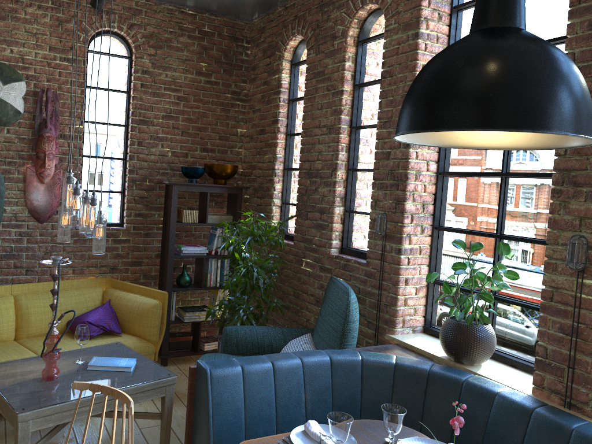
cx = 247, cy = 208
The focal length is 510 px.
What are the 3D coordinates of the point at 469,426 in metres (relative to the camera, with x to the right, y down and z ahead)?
(1.04, 1.02, 2.38)

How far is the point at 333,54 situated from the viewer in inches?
151

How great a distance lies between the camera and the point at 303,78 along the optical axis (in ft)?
14.6

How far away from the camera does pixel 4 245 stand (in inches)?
168

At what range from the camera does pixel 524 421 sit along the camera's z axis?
2.18m

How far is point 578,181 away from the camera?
2.19m

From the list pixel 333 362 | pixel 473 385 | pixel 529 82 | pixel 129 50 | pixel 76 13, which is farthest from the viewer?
pixel 129 50

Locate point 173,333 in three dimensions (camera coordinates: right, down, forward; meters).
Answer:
(-0.70, 1.18, 4.83)

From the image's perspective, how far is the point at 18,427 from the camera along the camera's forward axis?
2.51 meters

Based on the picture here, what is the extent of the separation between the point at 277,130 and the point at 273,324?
1.72m

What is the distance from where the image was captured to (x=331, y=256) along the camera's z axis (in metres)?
3.76

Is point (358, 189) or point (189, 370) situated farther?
point (358, 189)

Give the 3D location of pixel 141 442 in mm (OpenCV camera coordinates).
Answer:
(-673, 1497, 3263)

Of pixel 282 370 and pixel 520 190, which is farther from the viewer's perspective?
pixel 520 190

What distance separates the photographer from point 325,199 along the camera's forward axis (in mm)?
3847

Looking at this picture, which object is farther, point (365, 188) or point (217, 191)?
point (217, 191)

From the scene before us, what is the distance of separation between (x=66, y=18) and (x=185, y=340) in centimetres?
304

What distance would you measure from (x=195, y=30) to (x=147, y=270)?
2.32m

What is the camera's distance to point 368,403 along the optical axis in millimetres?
2628

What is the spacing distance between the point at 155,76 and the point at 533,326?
3.63 meters

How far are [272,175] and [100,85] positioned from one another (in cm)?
176

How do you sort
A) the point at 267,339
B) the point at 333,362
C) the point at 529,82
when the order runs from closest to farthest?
the point at 529,82 < the point at 333,362 < the point at 267,339

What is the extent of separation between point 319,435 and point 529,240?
4.96 ft
